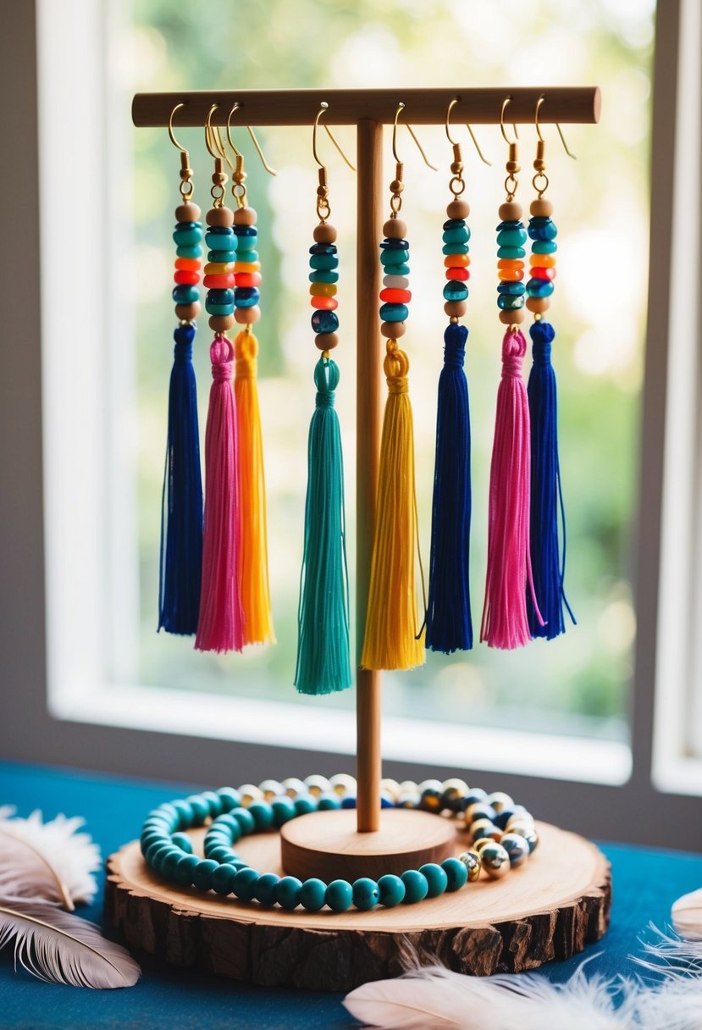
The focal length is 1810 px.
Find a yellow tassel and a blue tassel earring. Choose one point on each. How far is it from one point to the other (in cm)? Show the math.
Yellow tassel: pixel (395, 534), depth ≈ 35.9 cm
Blue tassel earring: pixel (451, 441), depth ≈ 35.7 cm
Offset across the image ≈ 2.2 cm
Depth offset = 35.9 − 35.7 = 0.2 cm
Total distance = √(offset across the image² + depth offset²) = √(2.2² + 0.2²) = 2.2 cm
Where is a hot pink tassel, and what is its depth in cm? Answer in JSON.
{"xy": [509, 506], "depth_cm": 35.8}
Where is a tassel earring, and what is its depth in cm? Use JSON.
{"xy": [323, 482], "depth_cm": 36.2}
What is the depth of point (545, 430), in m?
0.361
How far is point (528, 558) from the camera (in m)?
0.361
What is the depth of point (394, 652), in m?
0.358
